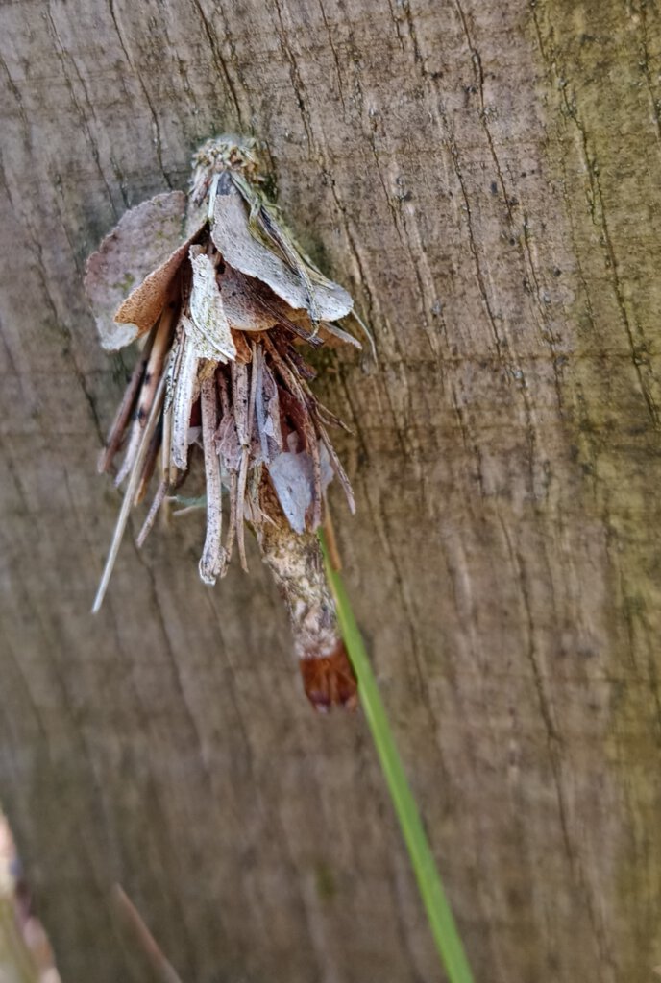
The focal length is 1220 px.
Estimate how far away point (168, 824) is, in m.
0.124
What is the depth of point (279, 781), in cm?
11.9
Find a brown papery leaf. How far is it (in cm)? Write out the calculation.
Pixel: (132, 261)
Endpoints: (102, 344), (173, 191)
Size in the image = sqrt((173 - 102)^2 + (344 - 191)^2) = 169 px
Actual size: about 1.3 cm
Distance = focal length * actual size / size in the image = 1220 * 1.3 / 169 = 9.4 cm
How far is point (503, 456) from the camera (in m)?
0.099
